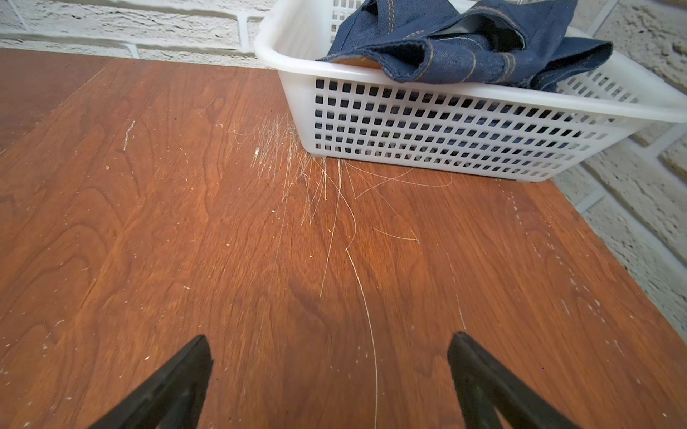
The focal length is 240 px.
Query: Along the hand's up/down axis, how far is the white perforated basket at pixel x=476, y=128 from the gripper's pointing line?
Options: 52 millimetres up | 52 millimetres down
Result: 52 millimetres up
Query: The denim — how much sideways and how much up or down to line up?
Options: 151 millimetres to the right and 114 millimetres up | 151 millimetres to the right and 114 millimetres down | 151 millimetres to the left and 114 millimetres up | 151 millimetres to the left and 114 millimetres down
Result: 151 millimetres to the right and 114 millimetres up
Query: Do we move right or left to line up with the white perforated basket?
Options: left | right
Result: right
